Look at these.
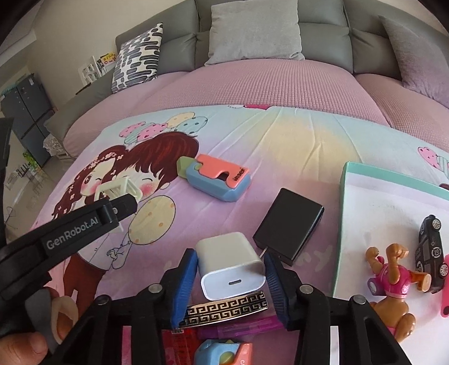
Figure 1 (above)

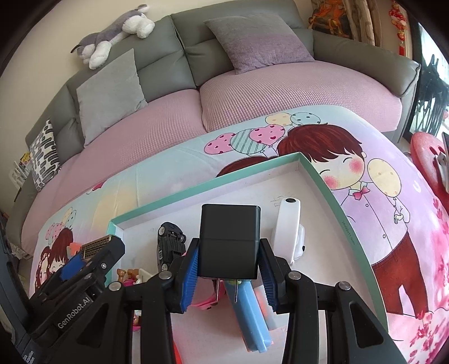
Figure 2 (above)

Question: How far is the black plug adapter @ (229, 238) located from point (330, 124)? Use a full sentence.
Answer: Measured in 3D, the distance from the black plug adapter @ (229, 238) to point (330, 124) is 283 millimeters.

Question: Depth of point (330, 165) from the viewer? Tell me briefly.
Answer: The range from the camera to point (330, 165) is 205 millimeters.

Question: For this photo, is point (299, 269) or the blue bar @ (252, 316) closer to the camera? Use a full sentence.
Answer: Out of point (299, 269) and the blue bar @ (252, 316), closest to the camera is the blue bar @ (252, 316).

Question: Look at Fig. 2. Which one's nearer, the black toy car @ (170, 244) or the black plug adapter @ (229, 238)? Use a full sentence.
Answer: Out of the black toy car @ (170, 244) and the black plug adapter @ (229, 238), closest to the camera is the black plug adapter.

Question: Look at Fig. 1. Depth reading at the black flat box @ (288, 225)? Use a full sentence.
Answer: The black flat box @ (288, 225) lies at roughly 134 millimeters from the camera.

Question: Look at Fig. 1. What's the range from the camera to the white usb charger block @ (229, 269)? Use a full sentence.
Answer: From the lens, the white usb charger block @ (229, 269) is about 100 millimeters away.

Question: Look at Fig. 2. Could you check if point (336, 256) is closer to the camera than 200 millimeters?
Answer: Yep.

